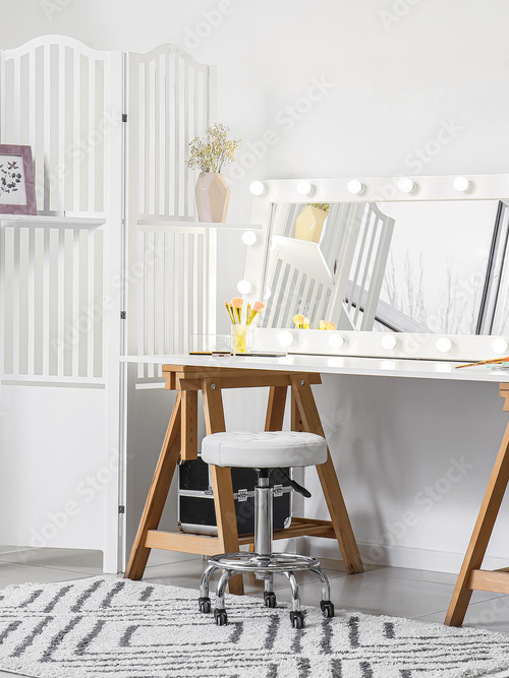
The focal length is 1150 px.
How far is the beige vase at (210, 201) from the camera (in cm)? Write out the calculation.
Opposite edges: (212, 172), (212, 223)
True span: about 20.5 cm
Span in the image = 223 - 172 = 51 px
Depth = focal length * true span / span in the image = 1150 * 20.5 / 51 = 462.3 cm
